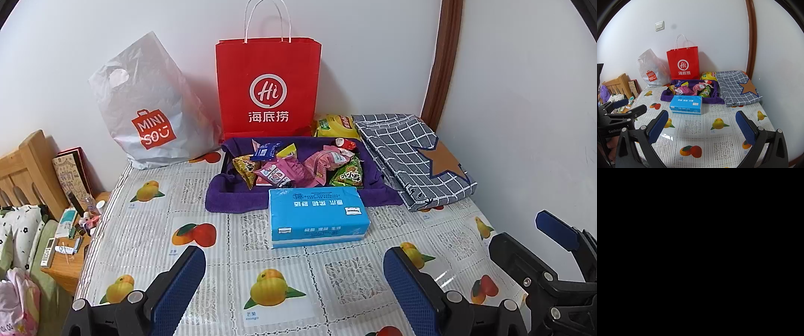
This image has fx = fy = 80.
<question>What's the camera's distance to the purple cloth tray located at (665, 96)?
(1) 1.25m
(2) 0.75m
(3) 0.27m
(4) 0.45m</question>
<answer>4</answer>
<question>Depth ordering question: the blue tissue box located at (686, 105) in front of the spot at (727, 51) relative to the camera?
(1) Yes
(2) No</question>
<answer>1</answer>
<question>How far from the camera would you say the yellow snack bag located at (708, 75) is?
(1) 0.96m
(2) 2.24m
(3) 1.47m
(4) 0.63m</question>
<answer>4</answer>
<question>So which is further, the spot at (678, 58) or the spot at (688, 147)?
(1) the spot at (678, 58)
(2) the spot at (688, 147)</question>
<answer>1</answer>
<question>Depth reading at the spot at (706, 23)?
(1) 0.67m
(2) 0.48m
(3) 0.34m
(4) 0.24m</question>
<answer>2</answer>
